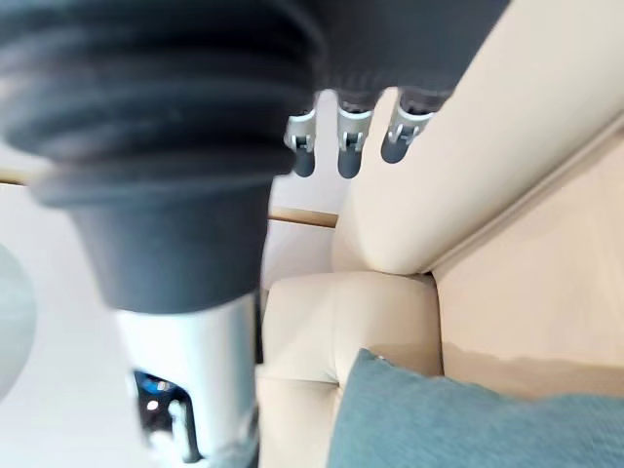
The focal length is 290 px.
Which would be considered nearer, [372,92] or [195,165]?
[195,165]

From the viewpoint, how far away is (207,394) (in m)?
0.071

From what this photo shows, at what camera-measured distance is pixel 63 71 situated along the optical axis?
4.9 cm

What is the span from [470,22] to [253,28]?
0.166 ft

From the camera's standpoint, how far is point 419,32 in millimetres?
73

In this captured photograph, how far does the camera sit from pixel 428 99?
0.104 m

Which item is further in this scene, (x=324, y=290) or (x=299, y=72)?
(x=324, y=290)

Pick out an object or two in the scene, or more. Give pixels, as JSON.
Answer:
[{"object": "armrest", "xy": [459, 145]}, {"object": "blue cushion", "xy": [467, 419]}]

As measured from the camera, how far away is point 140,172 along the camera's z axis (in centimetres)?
5.1

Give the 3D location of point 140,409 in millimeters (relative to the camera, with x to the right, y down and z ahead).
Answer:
(-42, 42, 74)

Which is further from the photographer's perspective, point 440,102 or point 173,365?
point 440,102

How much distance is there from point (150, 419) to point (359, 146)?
14.0 centimetres

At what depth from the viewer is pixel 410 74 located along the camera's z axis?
0.281ft

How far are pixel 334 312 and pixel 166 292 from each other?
1.959 ft

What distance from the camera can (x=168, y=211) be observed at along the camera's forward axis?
0.056m

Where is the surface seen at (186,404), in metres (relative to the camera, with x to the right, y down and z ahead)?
(-0.029, 0.040, 0.072)

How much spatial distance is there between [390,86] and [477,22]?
2.5cm

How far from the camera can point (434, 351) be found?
55.8 cm
